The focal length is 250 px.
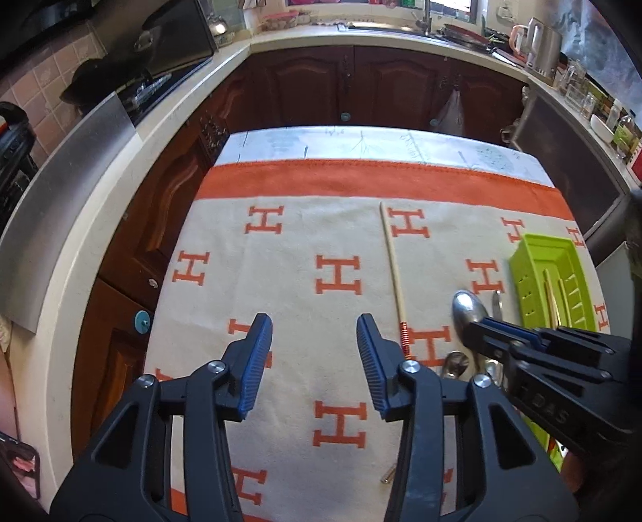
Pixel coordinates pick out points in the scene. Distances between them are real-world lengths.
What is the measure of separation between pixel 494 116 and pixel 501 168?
0.771 m

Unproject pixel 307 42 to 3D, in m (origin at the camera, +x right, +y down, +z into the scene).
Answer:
(-0.038, -0.711, 0.576)

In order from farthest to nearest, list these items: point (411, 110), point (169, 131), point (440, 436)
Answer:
point (411, 110)
point (169, 131)
point (440, 436)

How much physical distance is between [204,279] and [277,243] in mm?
101

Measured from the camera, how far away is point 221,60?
0.471 m

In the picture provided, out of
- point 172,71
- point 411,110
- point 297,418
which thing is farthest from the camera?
point 411,110

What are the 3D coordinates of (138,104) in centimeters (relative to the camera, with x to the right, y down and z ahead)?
(-41.2, -35.3, 36.2)

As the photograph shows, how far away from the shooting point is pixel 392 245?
0.289 m

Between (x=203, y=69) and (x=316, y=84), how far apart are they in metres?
0.433

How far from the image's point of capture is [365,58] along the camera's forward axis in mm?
640

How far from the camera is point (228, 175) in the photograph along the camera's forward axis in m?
0.366

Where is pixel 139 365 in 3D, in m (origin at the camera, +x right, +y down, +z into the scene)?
(-0.298, 0.177, 0.304)

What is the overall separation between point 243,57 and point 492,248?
80.5 centimetres

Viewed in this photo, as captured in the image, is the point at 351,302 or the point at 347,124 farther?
the point at 347,124

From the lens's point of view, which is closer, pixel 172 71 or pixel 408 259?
pixel 408 259

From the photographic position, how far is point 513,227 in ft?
0.962

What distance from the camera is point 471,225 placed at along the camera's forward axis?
0.298m

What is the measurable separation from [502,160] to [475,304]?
354mm

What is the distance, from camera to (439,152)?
1.257 feet

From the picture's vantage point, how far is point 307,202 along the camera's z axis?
0.328m

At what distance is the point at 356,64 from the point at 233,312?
34.46 inches

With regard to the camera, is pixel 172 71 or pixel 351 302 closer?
pixel 351 302

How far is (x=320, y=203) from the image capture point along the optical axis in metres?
0.326
